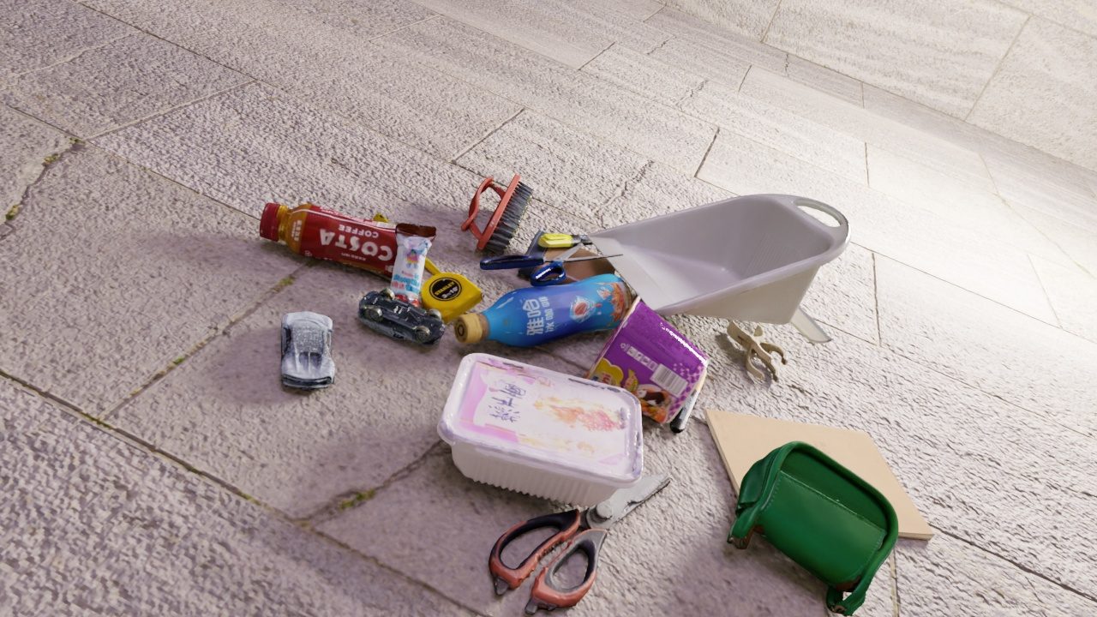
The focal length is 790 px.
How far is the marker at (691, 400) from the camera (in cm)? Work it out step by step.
Edges: (706, 374), (670, 428)
Physical span parallel to the image plane ≈ 7.1 cm
Span in the image = √((706 - 670)² + (428 - 374)²) = 65 px
Distance = focal length · physical span / span in the image = 790 · 7.1 / 65 = 86.3 cm
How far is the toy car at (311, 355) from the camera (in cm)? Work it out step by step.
Edges: (308, 311), (308, 389)
Physical span parallel to the image plane ≈ 7.3 cm
Span in the image = 389 - 311 = 78 px
Distance = focal length · physical span / span in the image = 790 · 7.3 / 78 = 73.9 cm
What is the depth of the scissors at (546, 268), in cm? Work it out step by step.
Edges: (481, 267), (622, 254)
Physical span parallel to the image plane ≈ 16.5 cm
Span in the image = √((622 - 481)² + (267 - 254)²) = 142 px
Distance = focal length · physical span / span in the image = 790 · 16.5 / 142 = 91.8 cm
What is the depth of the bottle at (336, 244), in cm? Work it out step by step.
Edges: (260, 218), (396, 252)
Physical span parallel to the image plane ≈ 15.6 cm
Span in the image = √((396 - 260)² + (252 - 218)²) = 140 px
Distance = focal length · physical span / span in the image = 790 · 15.6 / 140 = 88.0 cm
